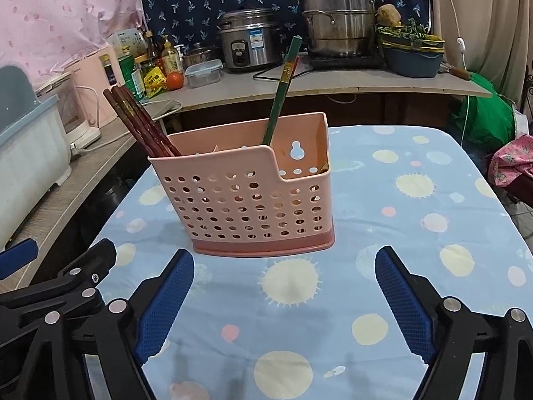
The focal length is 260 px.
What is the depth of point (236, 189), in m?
0.253
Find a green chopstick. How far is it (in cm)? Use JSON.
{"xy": [291, 57], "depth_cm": 18.2}
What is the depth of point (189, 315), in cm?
25.0
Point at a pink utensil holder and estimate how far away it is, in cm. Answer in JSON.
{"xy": [245, 199], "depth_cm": 25.9}
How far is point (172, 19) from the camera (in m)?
1.062
